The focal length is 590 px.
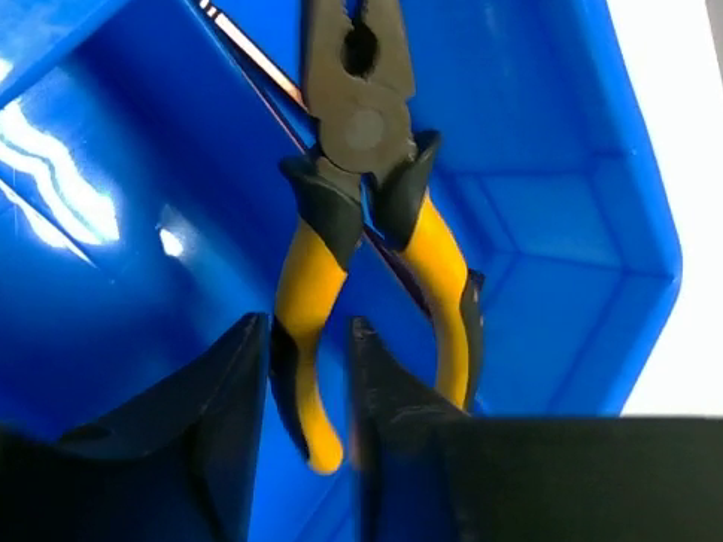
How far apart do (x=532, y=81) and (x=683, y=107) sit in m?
0.275

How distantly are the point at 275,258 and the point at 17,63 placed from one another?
0.388 ft

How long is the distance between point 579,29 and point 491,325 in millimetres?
123

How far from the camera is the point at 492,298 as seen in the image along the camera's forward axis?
0.253 m

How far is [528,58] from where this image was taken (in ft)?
0.568

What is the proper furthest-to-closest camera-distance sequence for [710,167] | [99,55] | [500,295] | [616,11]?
[710,167] > [616,11] > [500,295] > [99,55]

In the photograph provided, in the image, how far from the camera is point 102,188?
0.512 feet

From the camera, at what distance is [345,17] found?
104 millimetres

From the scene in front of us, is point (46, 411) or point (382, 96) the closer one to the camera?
point (382, 96)

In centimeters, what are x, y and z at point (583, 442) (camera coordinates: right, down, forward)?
(1.3, 1.0, 3.4)

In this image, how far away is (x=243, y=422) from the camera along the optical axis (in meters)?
0.088

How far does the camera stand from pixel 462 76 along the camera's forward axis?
192 millimetres

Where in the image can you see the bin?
[39, 241]

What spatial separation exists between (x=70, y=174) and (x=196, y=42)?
2.31 inches

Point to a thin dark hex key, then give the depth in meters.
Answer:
(237, 30), 0.173 meters

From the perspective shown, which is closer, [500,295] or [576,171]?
[576,171]

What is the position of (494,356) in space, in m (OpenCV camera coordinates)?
(0.052, 0.034, 0.235)

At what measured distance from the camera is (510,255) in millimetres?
254

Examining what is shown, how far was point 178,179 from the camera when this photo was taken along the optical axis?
16.7 cm
